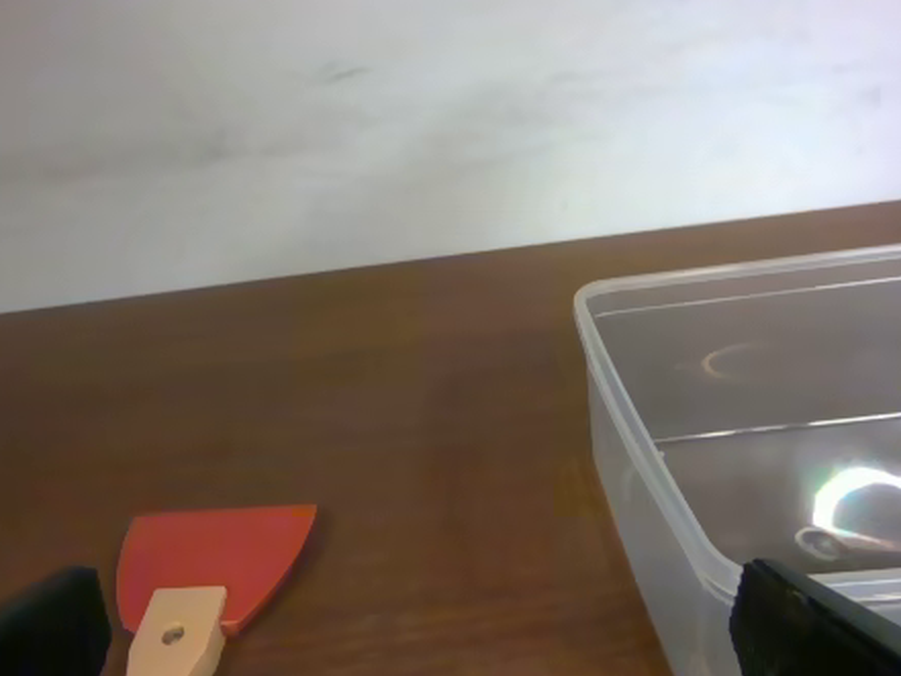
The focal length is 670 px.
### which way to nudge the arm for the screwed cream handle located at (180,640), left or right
left

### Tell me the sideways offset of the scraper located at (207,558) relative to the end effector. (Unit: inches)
left by 4.0 inches

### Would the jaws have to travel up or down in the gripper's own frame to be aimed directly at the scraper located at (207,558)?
down

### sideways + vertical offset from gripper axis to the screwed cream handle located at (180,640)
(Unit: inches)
left by 4.0 inches and down by 5.9 inches

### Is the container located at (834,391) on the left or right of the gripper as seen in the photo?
right

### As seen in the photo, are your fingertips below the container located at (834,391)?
yes

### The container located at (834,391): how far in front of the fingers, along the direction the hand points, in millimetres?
about 239 millimetres

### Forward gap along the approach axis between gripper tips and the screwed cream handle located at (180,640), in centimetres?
about 12.4 centimetres

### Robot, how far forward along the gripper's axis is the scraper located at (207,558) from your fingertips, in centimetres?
about 16.9 centimetres

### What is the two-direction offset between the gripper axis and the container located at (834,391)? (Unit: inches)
right by 8.6 inches and down by 3.8 inches

